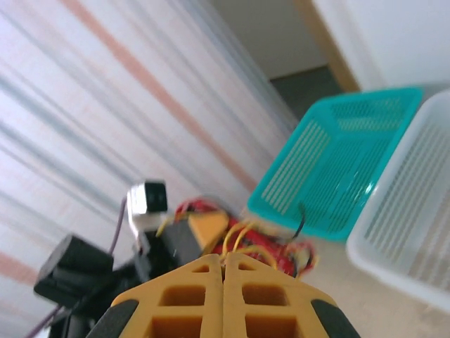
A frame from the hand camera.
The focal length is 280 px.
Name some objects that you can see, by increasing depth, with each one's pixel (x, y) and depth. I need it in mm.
1. white plastic basket: [401, 236], 436 mm
2. striped curtain: [99, 98], 654 mm
3. teal plastic basket: [334, 160], 685 mm

